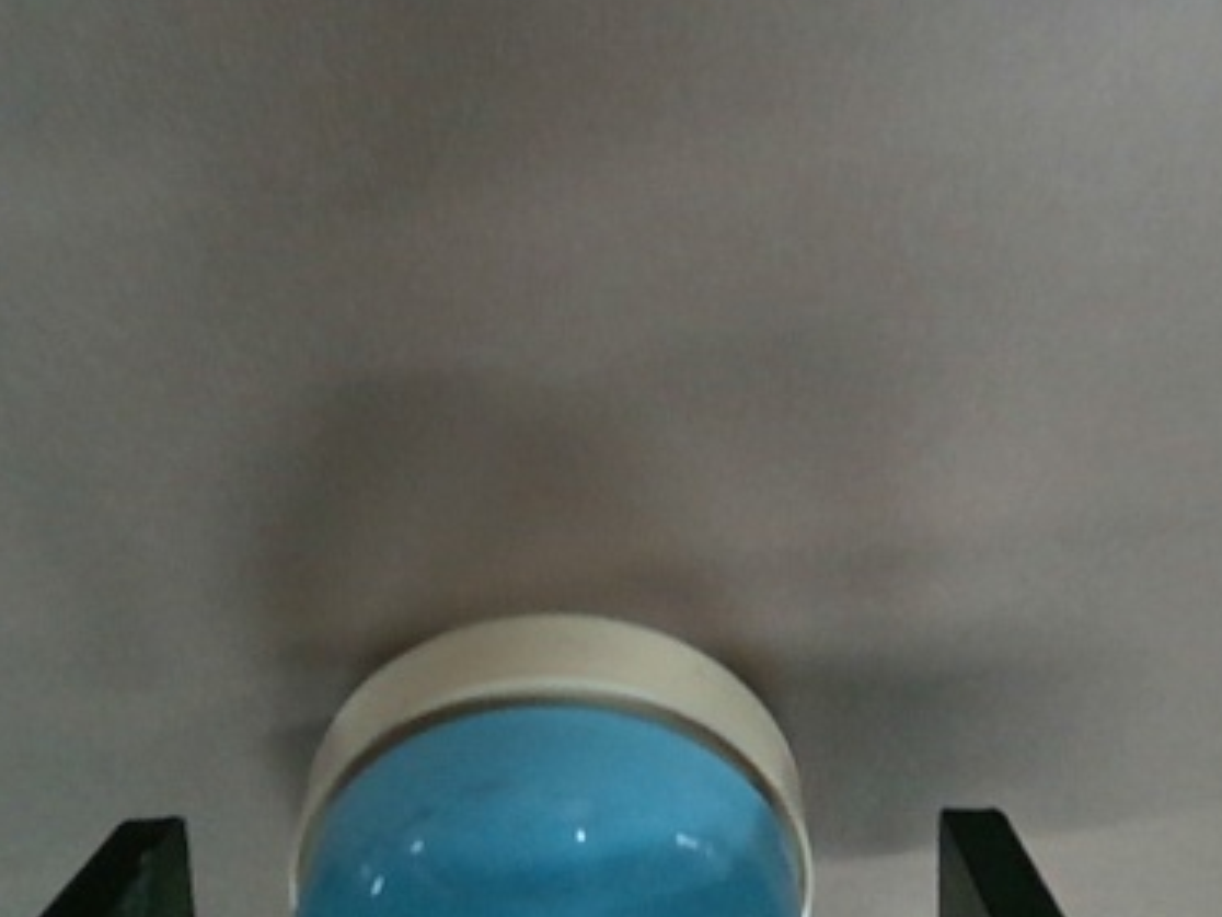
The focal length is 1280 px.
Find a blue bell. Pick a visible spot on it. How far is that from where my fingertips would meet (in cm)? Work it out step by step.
Where the fingertips would meet: pixel (564, 836), depth ≈ 16.4 cm
Blue bell: pixel (550, 879), depth ≈ 12.8 cm
Ahead = object depth − fingertip depth = 12.8 − 16.4 = -3.6 cm
Right of the fingertips ≈ 0.1 cm
Down from the fingertips ≈ -0.9 cm
Distance = √(ahead² + right² + down²) = √((-3.6)² + 0.1² + (-0.9)²) = 3.7 cm
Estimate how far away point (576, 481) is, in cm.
14.5
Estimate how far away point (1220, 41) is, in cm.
12.9
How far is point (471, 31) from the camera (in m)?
0.126
